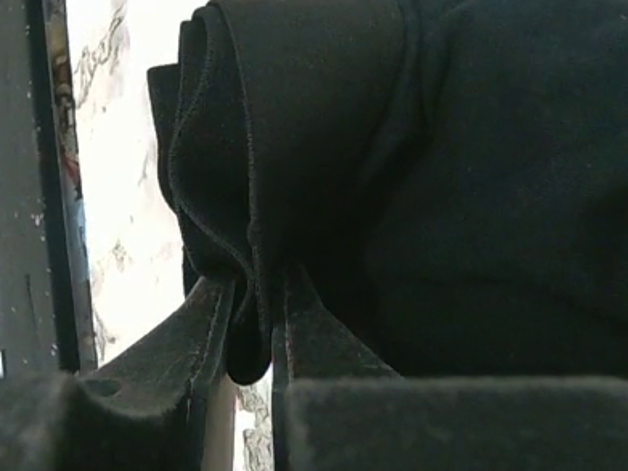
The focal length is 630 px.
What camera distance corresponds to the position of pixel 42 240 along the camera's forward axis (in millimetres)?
248

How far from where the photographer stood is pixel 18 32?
241 millimetres

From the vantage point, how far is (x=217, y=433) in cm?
8.2

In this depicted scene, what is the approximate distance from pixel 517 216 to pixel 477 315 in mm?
21

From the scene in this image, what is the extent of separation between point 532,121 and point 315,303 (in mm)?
51

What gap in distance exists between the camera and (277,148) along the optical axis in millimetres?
117

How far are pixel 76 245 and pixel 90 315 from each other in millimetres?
30

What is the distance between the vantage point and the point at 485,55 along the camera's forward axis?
4.61 inches

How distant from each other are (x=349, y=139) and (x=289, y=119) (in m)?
0.015

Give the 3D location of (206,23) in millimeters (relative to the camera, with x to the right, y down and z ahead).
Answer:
(-21, -40, 117)

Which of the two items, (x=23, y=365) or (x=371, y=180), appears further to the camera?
(x=23, y=365)

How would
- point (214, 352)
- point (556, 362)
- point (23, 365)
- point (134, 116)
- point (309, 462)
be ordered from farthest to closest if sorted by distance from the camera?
point (23, 365) > point (134, 116) > point (556, 362) > point (214, 352) > point (309, 462)

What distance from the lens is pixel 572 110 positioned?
0.109 m

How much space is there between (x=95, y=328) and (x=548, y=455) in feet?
0.714

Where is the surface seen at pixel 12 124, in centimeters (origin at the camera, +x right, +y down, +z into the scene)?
(-12.4, -4.5, 25.1)

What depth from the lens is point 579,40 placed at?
108 millimetres

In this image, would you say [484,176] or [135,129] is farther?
[135,129]

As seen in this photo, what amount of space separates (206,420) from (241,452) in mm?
47

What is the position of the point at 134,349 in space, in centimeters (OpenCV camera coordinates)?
(-2.6, 1.6, 9.1)

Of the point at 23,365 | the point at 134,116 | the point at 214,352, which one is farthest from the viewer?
the point at 23,365

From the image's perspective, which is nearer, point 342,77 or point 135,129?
point 342,77

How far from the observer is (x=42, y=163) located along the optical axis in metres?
0.245

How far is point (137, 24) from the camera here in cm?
19.5
